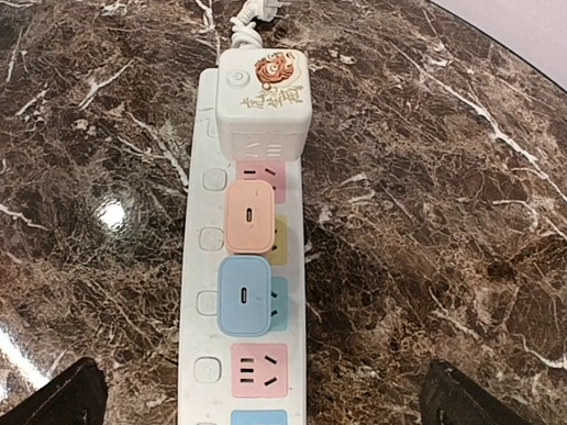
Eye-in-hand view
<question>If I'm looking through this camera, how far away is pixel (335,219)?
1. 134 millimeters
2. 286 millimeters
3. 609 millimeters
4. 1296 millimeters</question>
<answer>2</answer>
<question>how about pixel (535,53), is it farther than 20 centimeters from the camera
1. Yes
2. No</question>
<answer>1</answer>
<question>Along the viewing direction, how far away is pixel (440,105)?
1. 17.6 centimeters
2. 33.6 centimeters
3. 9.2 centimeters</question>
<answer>2</answer>
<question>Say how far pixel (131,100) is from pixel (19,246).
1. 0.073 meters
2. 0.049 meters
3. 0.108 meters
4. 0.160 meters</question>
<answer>4</answer>
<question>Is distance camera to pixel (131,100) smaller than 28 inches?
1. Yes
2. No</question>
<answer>1</answer>
